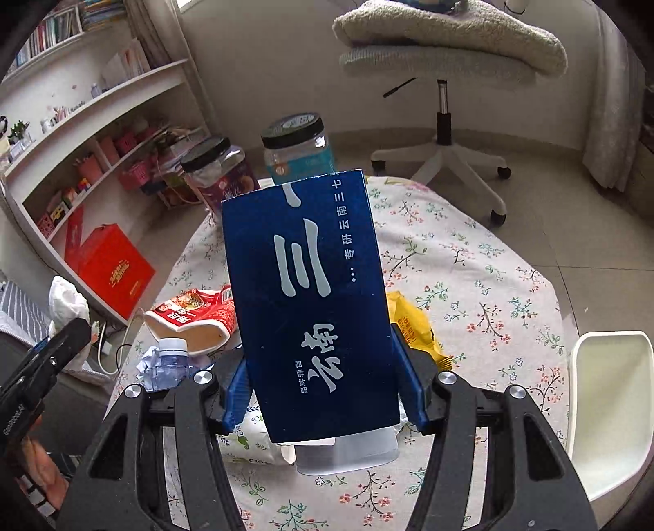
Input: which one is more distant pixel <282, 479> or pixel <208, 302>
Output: pixel <208, 302>
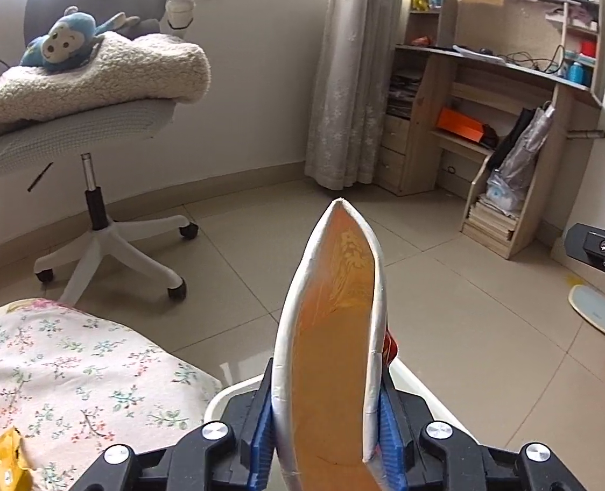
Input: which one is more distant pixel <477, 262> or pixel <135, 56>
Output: pixel <477, 262>
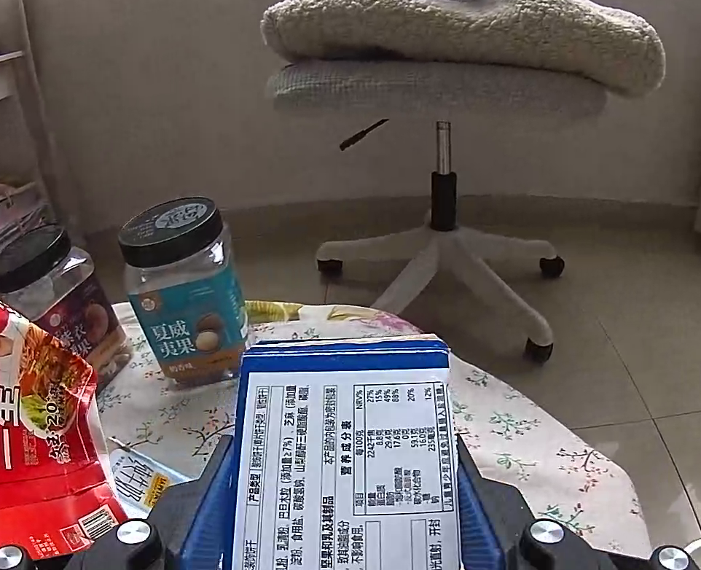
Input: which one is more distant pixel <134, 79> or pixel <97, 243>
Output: pixel <97, 243>
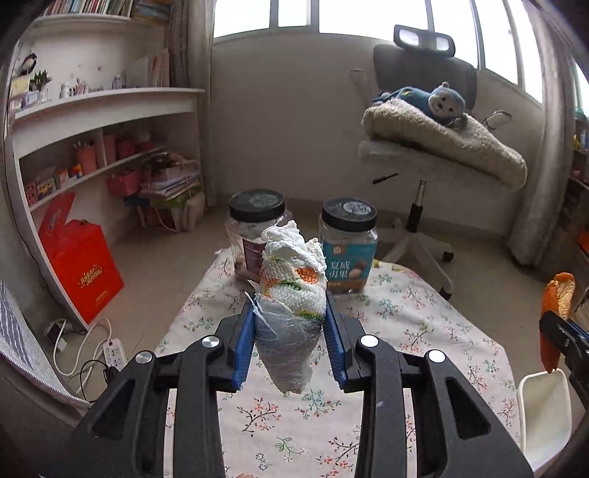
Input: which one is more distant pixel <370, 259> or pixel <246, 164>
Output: pixel <246, 164>
